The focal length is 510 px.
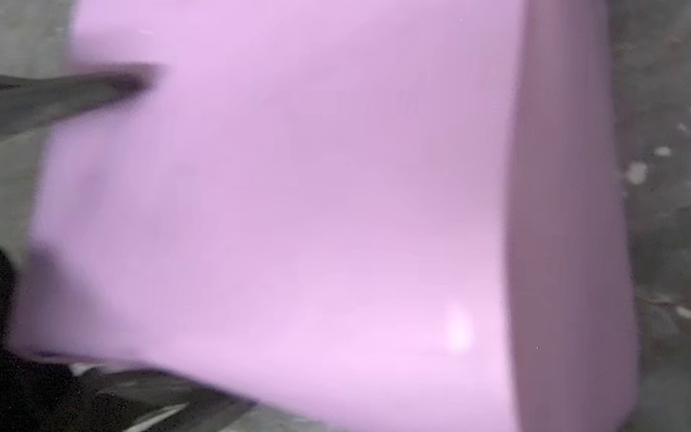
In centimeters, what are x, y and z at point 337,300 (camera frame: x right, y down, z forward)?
(-0.1, 1.1, 6.9)

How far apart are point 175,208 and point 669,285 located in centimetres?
11.2

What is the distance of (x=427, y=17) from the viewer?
7.4 centimetres

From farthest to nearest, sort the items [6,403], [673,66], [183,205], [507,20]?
[6,403] > [673,66] > [183,205] > [507,20]

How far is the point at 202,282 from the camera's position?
8.7 centimetres

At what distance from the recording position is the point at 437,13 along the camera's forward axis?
7.3cm

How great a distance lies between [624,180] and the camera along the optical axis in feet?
0.416

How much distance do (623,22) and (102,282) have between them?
143 mm

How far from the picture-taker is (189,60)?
0.109 meters

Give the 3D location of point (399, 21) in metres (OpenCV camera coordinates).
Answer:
(0.008, -0.028, 0.077)

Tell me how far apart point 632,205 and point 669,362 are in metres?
0.036

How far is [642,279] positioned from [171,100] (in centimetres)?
11.6

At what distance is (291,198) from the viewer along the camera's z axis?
0.259 feet

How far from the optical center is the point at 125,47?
12.7 centimetres

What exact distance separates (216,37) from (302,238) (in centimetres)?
5.2

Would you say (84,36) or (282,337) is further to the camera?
(84,36)

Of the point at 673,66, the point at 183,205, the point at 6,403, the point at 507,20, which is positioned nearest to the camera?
the point at 507,20

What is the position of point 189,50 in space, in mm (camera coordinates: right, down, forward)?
(-33, -33, 110)

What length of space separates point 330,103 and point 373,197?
19 millimetres

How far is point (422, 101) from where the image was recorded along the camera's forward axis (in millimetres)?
70

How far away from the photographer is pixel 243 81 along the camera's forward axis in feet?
0.315

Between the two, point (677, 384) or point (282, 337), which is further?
point (677, 384)
